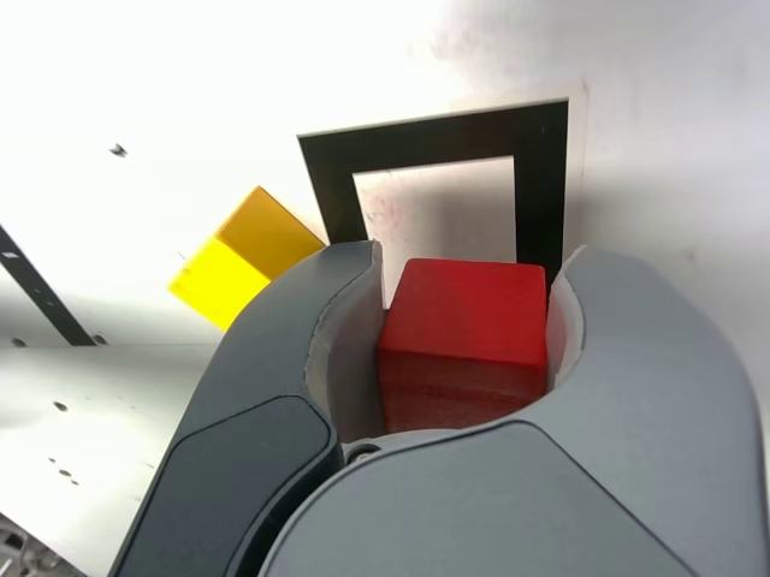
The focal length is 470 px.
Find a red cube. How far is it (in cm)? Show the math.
Location: (461, 348)
Edges: (378, 345), (544, 345)
Size in the image = 544 − 378 = 166 px
Real size ≈ 3.8 cm
Distance = focal length × real size / size in the image = 470 × 3.8 / 166 = 10.8 cm
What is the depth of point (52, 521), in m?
0.507
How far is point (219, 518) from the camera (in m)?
0.060
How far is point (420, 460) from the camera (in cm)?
6.0
